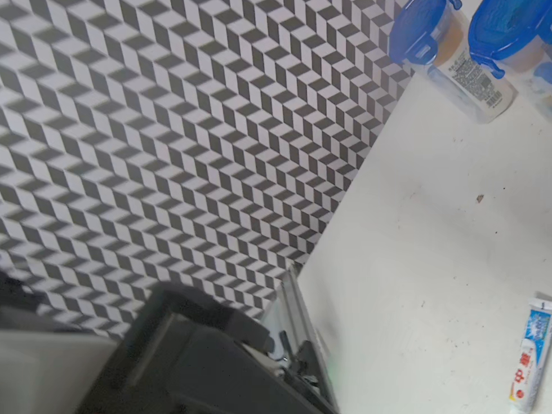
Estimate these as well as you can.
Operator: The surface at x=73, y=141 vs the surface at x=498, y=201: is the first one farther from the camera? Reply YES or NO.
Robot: YES
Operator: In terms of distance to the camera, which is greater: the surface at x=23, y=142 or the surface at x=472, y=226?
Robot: The surface at x=23, y=142
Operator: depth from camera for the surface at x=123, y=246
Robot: Approx. 72.0 centimetres
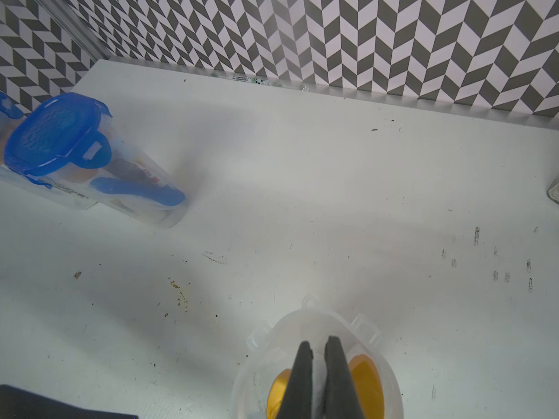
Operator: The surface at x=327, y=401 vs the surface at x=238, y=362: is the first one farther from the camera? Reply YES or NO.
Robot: NO
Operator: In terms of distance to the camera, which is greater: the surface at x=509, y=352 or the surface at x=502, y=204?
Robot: The surface at x=502, y=204
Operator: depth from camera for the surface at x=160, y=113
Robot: Approx. 47.2 centimetres
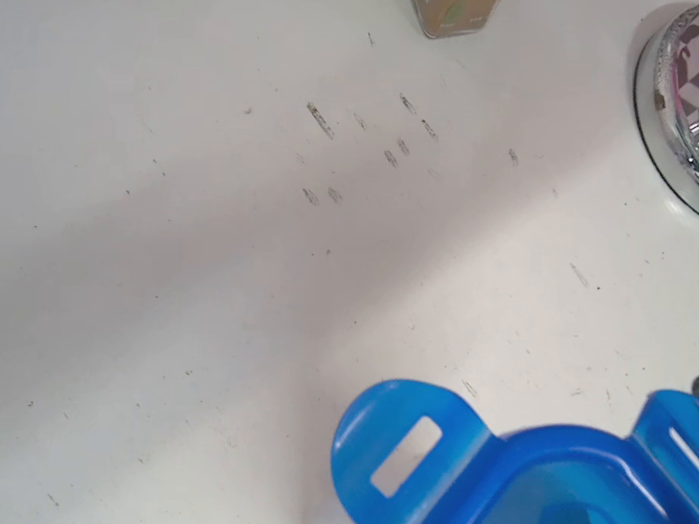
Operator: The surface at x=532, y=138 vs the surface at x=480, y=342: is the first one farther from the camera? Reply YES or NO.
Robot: YES
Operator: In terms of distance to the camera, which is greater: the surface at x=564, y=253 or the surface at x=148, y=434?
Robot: The surface at x=564, y=253
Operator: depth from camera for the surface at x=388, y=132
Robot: Approx. 29.8 centimetres
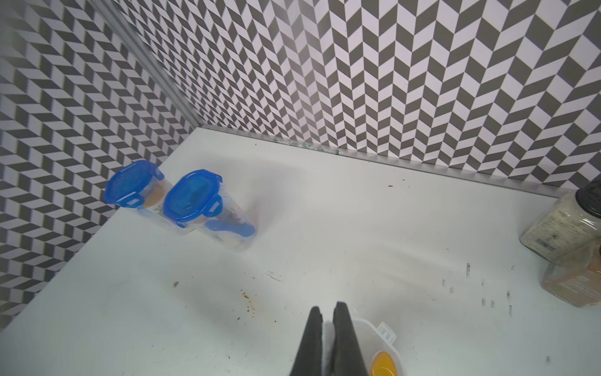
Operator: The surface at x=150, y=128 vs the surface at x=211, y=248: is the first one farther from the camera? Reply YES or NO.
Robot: YES
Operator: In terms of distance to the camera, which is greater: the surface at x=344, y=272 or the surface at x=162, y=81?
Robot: The surface at x=162, y=81
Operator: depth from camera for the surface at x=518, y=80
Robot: Approx. 27.4 centimetres
